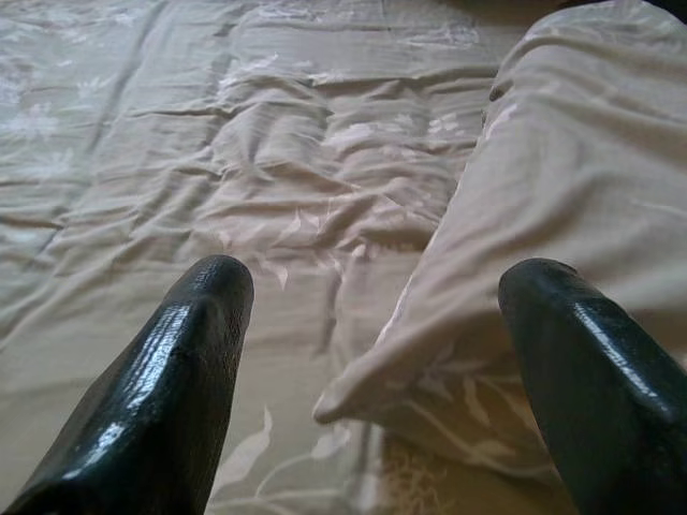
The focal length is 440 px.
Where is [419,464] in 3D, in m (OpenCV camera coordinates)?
(0.051, 0.140, 0.295)

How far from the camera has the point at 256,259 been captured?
416 mm

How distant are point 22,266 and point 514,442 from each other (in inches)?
17.26

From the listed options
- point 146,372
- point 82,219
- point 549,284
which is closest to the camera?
point 146,372

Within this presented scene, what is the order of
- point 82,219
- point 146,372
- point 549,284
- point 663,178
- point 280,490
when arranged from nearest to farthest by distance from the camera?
point 146,372
point 549,284
point 280,490
point 663,178
point 82,219

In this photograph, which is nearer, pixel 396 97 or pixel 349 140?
pixel 349 140

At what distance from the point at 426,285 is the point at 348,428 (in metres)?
0.12

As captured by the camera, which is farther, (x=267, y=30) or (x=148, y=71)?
(x=267, y=30)

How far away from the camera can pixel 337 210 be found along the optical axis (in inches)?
18.08

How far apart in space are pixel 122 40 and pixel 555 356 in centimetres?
83.1

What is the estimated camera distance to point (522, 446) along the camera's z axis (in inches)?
10.43

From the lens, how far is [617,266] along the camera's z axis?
27.3 centimetres

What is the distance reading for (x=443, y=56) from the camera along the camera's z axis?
0.71m

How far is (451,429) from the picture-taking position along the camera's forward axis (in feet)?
0.92

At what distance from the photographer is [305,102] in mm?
607

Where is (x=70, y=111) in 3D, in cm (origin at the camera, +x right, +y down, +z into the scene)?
(-36.2, -19.6, 57.0)

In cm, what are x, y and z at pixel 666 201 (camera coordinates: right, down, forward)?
(23.7, -4.3, 31.7)

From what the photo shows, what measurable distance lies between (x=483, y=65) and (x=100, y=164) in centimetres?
57.1

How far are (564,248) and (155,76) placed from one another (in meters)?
0.61

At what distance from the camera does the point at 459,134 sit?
580mm

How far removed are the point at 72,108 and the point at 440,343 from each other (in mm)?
582

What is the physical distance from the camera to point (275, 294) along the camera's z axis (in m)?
0.39

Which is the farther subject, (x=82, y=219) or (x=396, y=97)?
(x=396, y=97)
